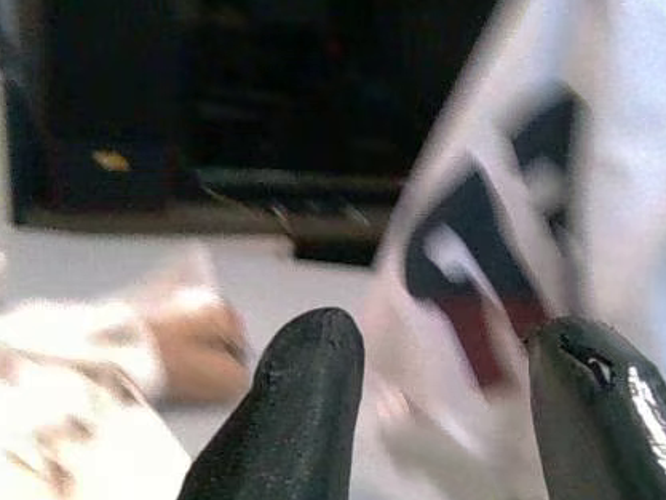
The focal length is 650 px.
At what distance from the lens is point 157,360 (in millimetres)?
447

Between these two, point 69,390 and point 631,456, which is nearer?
point 631,456

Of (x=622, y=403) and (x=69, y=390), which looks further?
(x=69, y=390)

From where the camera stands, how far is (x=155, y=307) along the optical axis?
511mm

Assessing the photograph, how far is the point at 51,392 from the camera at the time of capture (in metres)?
0.395

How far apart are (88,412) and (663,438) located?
1.220 ft

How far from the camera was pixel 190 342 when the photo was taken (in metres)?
0.465

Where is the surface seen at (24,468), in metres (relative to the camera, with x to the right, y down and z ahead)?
(-0.150, 0.108, 0.328)

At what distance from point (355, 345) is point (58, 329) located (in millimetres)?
433

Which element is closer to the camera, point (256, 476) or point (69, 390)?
point (256, 476)

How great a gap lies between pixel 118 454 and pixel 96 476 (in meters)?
0.026

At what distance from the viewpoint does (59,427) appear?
14.19 inches

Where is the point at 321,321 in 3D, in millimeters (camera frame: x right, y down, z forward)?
(-1, 10, 91)

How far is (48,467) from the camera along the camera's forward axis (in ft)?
1.088

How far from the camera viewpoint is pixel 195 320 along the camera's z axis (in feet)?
1.599

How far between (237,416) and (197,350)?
395mm

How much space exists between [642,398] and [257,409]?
0.138 feet

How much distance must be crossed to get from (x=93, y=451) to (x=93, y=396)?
0.051 metres

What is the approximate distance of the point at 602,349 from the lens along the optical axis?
0.077m

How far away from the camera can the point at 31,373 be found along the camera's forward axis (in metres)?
0.416

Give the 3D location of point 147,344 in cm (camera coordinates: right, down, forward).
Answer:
(-12.8, 6.6, 46.6)
